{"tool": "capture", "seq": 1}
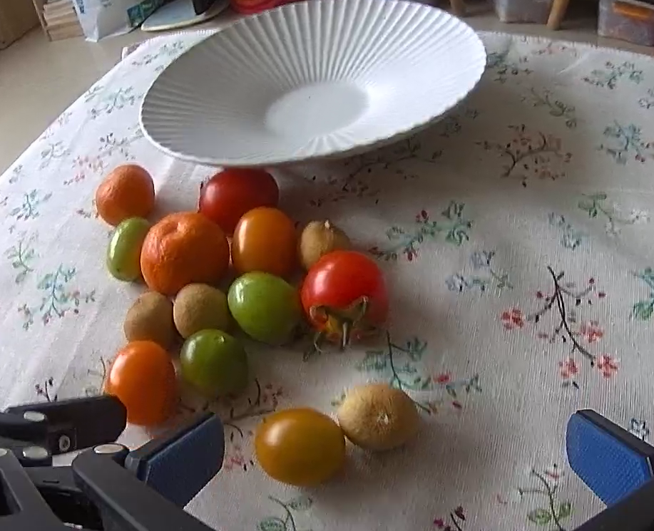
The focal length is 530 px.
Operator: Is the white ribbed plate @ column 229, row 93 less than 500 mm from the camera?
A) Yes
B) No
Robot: A
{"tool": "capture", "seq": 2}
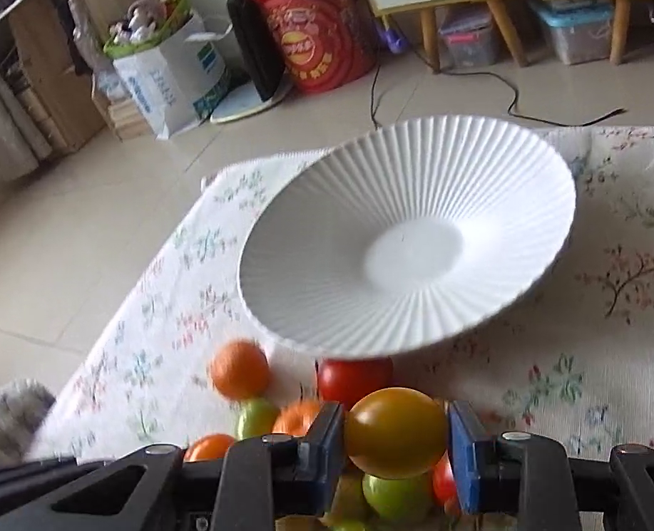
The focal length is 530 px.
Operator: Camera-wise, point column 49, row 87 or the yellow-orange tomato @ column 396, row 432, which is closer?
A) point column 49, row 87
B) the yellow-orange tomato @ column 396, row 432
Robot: B
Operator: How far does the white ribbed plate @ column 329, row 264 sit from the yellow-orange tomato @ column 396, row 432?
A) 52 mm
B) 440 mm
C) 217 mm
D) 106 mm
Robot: C
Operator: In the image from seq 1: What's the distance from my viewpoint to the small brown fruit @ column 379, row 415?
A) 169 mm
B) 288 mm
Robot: A
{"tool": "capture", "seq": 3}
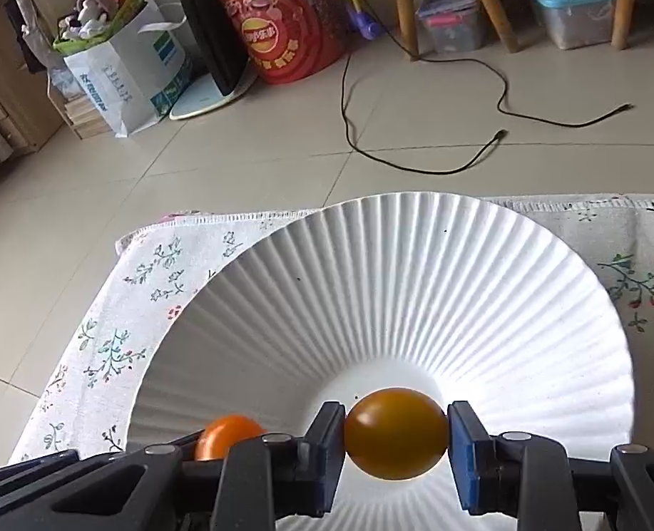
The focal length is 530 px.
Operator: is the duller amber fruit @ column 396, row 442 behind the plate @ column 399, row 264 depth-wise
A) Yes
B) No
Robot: B
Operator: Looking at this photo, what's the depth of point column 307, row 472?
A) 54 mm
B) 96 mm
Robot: B
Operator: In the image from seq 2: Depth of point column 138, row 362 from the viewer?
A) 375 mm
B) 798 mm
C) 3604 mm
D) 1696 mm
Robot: A
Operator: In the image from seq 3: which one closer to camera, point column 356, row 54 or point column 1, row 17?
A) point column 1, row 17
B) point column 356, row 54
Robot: B
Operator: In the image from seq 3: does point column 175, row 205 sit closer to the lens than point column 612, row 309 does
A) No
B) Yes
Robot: A
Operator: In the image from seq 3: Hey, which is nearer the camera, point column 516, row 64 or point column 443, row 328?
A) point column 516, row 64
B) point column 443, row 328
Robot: B
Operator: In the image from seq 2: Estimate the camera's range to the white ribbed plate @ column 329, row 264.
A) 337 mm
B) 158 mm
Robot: A
